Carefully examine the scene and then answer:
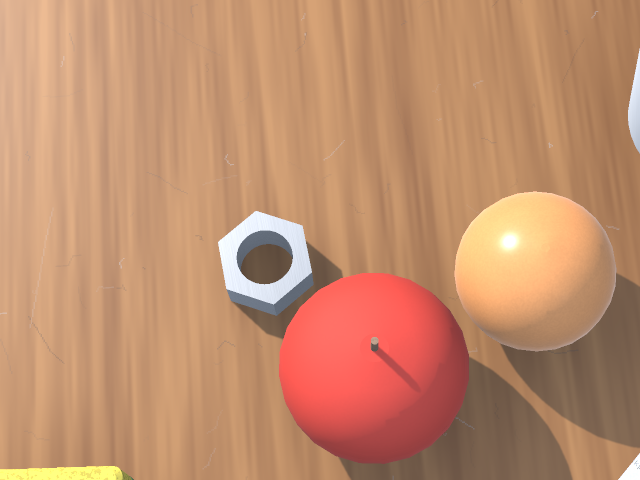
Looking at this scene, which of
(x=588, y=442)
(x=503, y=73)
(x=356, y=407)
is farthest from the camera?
(x=503, y=73)

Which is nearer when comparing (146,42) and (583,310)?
(583,310)

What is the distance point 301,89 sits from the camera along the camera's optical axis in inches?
19.98

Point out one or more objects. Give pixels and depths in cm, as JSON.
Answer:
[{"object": "nut", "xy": [252, 238], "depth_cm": 47.7}]

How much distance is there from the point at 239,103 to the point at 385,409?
15.5 cm

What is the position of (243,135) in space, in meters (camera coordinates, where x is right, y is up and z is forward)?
(-0.030, 0.041, 0.502)

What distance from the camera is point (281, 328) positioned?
1.568 ft

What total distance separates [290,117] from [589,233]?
134mm

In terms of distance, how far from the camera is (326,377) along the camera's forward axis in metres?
0.414

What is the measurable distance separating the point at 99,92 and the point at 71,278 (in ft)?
0.256

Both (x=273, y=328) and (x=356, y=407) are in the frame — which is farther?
(x=273, y=328)

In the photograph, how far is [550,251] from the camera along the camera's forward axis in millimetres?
424

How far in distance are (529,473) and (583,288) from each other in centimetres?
7.6

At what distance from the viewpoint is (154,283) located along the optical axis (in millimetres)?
485

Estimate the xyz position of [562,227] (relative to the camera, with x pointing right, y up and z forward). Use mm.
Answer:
(82, 4, 429)

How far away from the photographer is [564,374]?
46.9cm

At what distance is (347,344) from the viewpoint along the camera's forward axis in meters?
0.414

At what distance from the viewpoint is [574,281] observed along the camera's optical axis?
42.5cm
